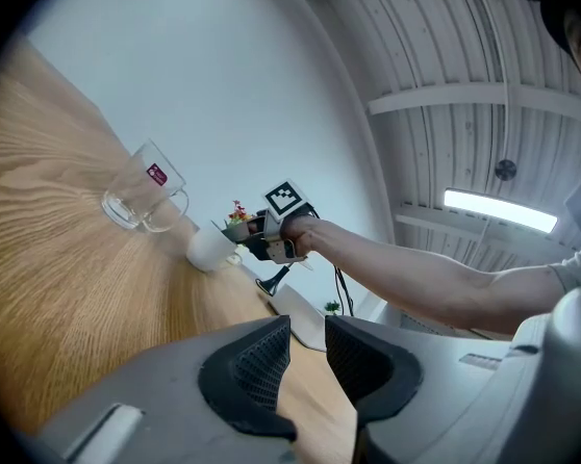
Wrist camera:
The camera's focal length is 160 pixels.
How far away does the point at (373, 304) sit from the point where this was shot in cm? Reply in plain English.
Estimated at 246.4 cm.
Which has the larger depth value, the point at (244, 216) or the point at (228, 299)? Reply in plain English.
Looks like the point at (244, 216).
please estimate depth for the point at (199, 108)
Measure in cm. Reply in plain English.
Its depth is about 76.6 cm.
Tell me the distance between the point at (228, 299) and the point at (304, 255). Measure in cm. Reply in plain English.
The distance is about 16.7 cm.
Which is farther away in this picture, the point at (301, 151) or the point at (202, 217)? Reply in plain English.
the point at (301, 151)
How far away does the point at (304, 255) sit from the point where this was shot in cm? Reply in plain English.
30.1 cm.
